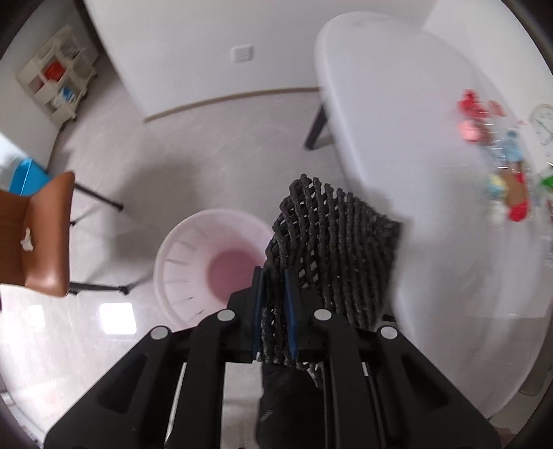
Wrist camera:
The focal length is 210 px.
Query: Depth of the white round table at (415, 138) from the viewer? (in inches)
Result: 7.9
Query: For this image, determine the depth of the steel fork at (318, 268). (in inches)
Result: can't see any steel fork
